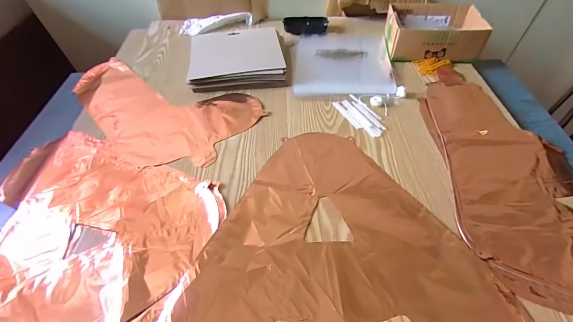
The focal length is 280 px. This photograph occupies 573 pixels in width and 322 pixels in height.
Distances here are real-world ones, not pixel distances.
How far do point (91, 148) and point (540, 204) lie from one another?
0.723m

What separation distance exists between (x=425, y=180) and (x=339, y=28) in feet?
1.640

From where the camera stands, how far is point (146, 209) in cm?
40.8

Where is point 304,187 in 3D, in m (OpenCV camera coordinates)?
(0.027, 0.041, 0.425)

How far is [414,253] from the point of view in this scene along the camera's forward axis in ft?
1.156

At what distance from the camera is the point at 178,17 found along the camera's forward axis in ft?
2.637

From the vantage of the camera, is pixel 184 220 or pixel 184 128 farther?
pixel 184 128

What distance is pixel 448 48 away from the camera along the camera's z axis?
59.2 centimetres

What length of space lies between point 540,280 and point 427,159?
7.92 inches

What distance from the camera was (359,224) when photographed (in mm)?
381

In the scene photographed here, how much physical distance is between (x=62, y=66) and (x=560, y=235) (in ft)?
4.918

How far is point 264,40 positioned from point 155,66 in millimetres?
265

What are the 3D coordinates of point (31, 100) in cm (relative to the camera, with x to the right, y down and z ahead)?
(-86.4, -20.6, 95.1)

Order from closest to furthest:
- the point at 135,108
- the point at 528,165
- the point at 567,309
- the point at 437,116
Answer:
the point at 567,309
the point at 528,165
the point at 437,116
the point at 135,108

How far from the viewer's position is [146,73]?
2.136 feet

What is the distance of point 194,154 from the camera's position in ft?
1.577

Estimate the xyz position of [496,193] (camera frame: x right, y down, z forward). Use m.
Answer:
(0.299, 0.046, 0.399)

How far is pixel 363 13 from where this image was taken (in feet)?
2.474

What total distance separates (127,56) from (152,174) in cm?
41.2

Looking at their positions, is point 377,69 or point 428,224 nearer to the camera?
point 428,224

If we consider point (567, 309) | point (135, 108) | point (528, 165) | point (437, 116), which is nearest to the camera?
point (567, 309)

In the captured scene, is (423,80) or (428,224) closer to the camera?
(428,224)

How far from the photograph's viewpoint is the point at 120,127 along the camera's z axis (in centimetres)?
53.8
